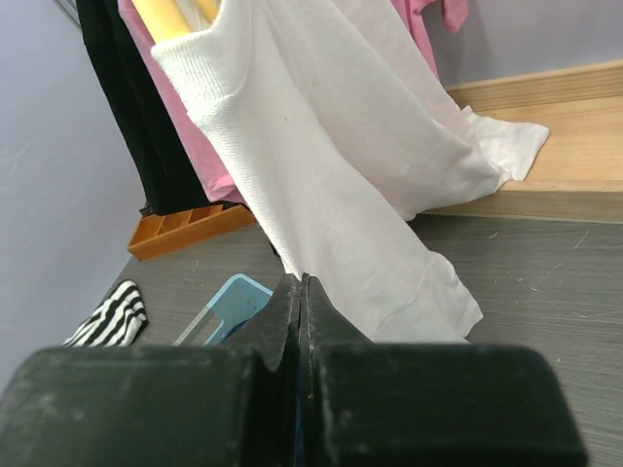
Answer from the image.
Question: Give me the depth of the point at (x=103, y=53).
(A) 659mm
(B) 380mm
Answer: (B)

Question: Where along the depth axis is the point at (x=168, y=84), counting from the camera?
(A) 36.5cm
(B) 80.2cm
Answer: (A)

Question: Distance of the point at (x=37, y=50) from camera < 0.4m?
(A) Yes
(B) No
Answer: (B)

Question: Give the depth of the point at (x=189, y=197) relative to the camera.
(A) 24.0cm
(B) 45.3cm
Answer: (B)

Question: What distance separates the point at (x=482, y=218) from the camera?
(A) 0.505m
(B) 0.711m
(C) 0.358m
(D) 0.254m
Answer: (A)

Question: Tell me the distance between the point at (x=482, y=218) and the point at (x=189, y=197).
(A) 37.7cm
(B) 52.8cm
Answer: (A)

